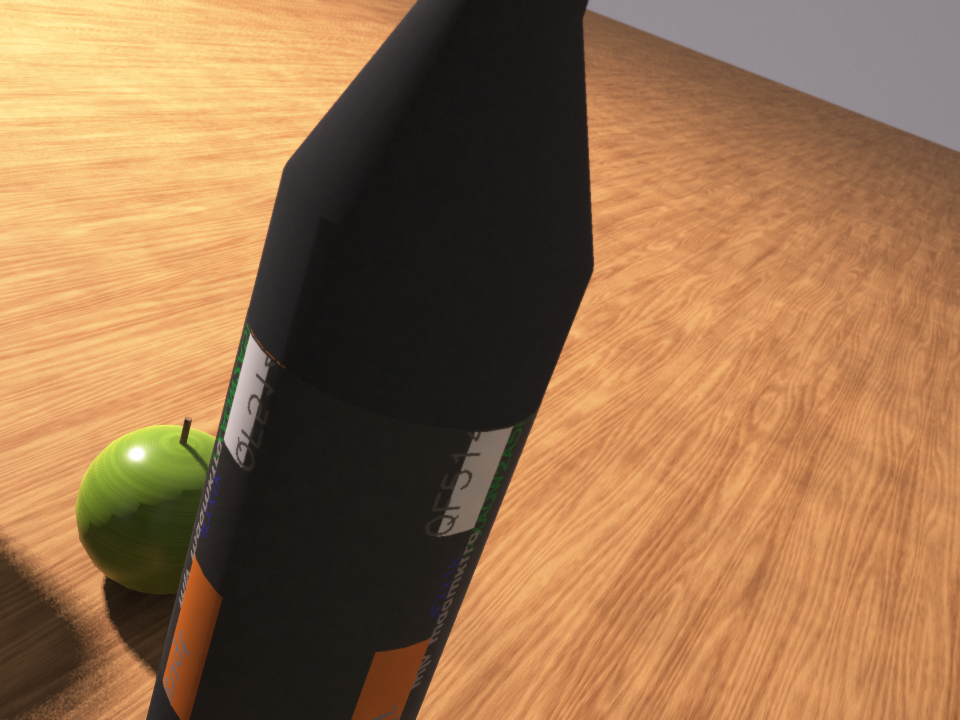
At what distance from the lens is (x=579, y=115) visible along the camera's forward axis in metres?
0.215

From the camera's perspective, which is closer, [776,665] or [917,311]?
[776,665]

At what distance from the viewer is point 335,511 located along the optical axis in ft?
0.738

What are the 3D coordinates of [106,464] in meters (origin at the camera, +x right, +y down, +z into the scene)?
(-0.127, 0.036, 0.339)

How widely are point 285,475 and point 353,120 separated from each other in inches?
3.16

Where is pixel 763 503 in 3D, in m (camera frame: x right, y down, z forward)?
(0.166, 0.084, 0.585)

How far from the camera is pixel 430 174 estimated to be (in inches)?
7.88

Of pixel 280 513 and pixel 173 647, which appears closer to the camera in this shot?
pixel 280 513

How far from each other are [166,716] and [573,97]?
0.194m

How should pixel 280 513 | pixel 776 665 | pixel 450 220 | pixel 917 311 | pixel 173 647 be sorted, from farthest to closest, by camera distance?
pixel 917 311 > pixel 776 665 > pixel 173 647 > pixel 280 513 > pixel 450 220

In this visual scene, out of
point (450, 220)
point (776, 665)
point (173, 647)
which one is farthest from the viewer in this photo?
point (776, 665)

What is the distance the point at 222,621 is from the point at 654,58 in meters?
3.212

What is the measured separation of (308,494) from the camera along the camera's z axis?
22.5 centimetres

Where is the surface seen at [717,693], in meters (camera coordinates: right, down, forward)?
(0.098, 0.138, 0.413)

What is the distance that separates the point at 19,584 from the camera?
1.125 feet

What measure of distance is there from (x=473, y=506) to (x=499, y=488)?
0.39 inches

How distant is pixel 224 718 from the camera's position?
0.834 feet

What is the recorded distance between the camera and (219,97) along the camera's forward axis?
1013mm

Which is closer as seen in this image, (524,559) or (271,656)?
(271,656)

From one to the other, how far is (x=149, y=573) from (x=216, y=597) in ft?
0.329

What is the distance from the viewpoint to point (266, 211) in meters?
0.756

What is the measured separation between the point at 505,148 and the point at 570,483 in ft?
1.147

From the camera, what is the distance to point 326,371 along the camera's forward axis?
0.214m
